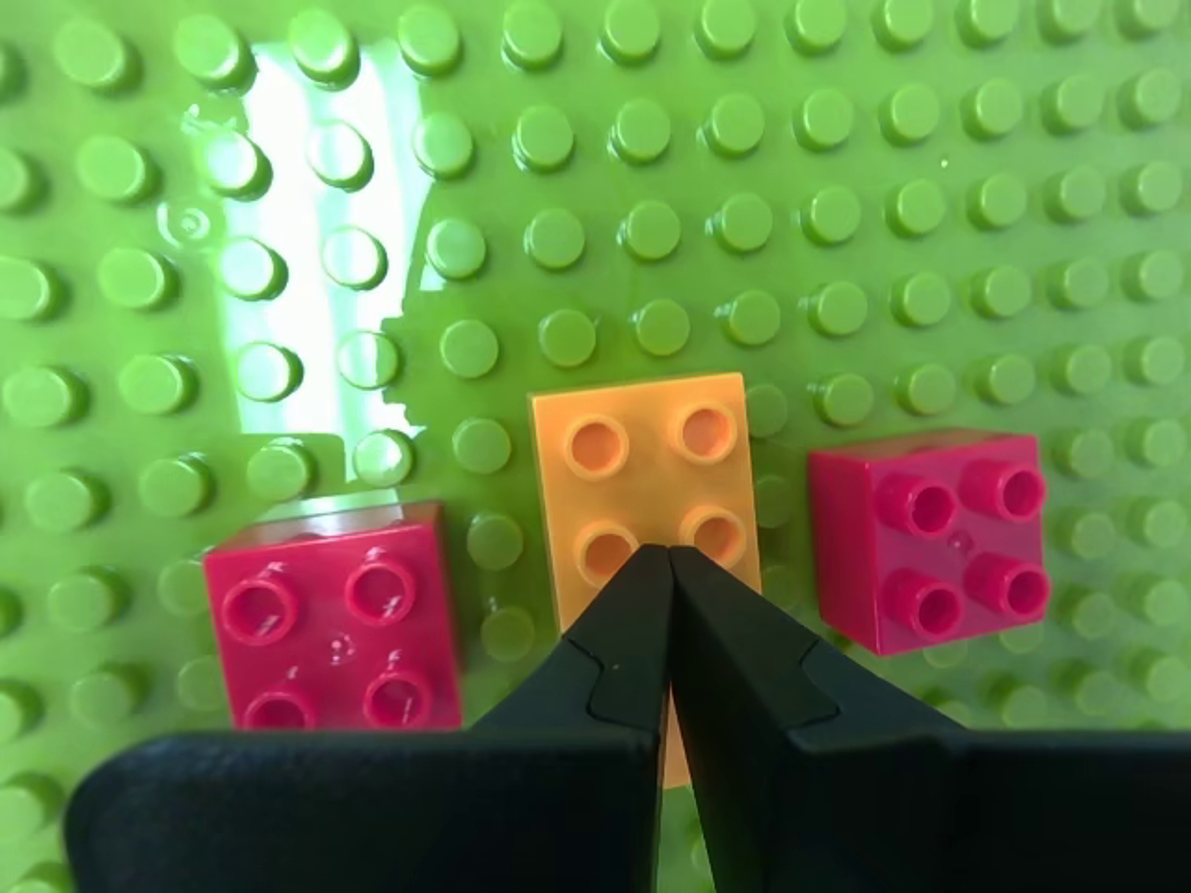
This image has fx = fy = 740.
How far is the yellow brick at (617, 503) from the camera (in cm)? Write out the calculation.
True span ~ 3.2 cm
Endpoints: (545, 512), (750, 488)
Span in pixels = sqrt((750 - 545)**2 + (512 - 488)**2) = 206 px
Distance = focal length * true span / span in pixels = 740 * 3.2 / 206 = 11.5 cm
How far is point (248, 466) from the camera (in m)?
0.118
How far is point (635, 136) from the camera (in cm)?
12.0
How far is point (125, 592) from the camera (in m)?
0.119
